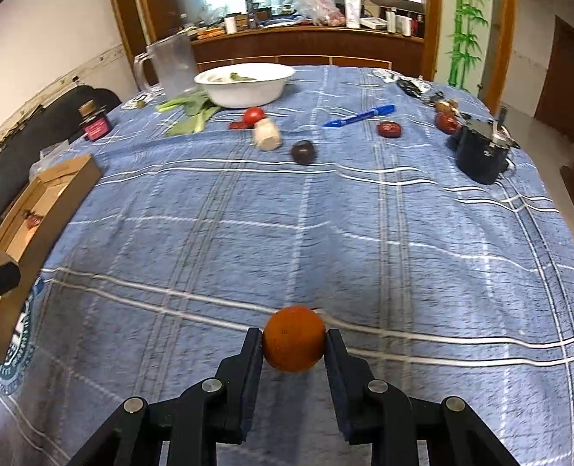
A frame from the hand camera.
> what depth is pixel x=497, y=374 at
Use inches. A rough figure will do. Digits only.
4
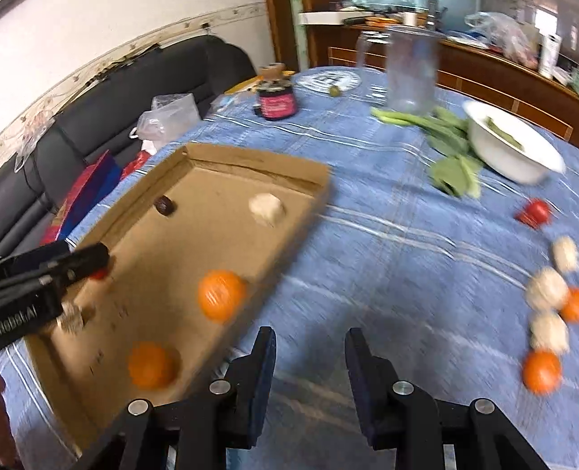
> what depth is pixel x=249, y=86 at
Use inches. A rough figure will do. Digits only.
43
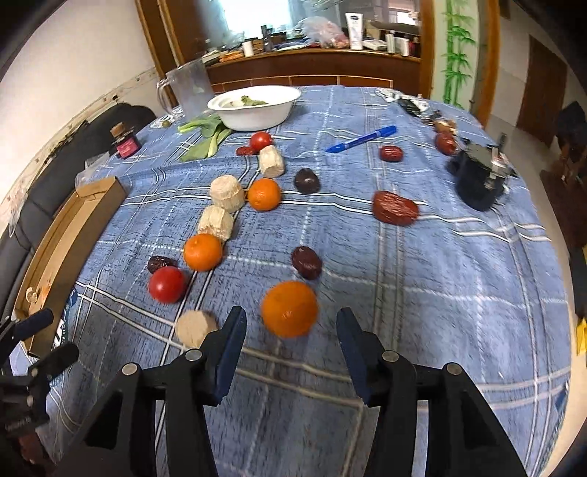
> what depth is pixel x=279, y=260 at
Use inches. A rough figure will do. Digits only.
7
